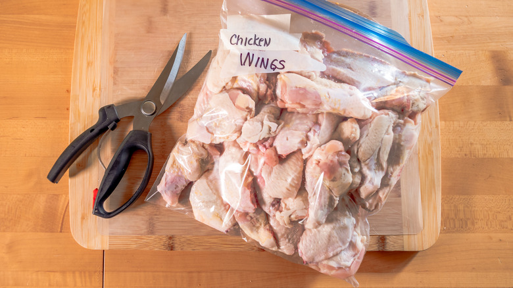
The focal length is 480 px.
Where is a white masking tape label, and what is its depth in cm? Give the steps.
Position in the image: (267, 62)
Edges: (225, 62), (323, 64)
Span in pixels = √((323 − 225)² + (64 − 62)²) = 98 px
Physical span ≈ 10.9 cm
Distance = focal length × physical span ÷ span in pixels = 480 × 10.9 ÷ 98 = 53.4 cm
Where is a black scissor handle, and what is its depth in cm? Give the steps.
Position in the image: (120, 170)
Edges: (100, 216), (145, 131)
Span in pixels = √((145 − 100)² + (216 − 131)²) = 96 px
Physical span ≈ 11.8 cm
Distance = focal length × physical span ÷ span in pixels = 480 × 11.8 ÷ 96 = 59.0 cm
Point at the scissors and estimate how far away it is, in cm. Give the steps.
Position in the image: (137, 132)
Edges: (93, 214), (210, 50)
Span in pixels = √((210 − 93)² + (214 − 50)²) = 201 px
Physical span ≈ 25.0 cm
Distance = focal length × physical span ÷ span in pixels = 480 × 25.0 ÷ 201 = 59.7 cm
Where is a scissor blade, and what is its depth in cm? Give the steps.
Position in the image: (168, 73)
Edges: (152, 100), (186, 33)
Span in pixels = √((186 − 152)² + (100 − 33)²) = 75 px
Physical span ≈ 9.5 cm
Distance = focal length × physical span ÷ span in pixels = 480 × 9.5 ÷ 75 = 60.8 cm
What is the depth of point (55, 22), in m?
0.665
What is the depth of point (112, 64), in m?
0.627
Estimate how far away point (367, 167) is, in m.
0.512
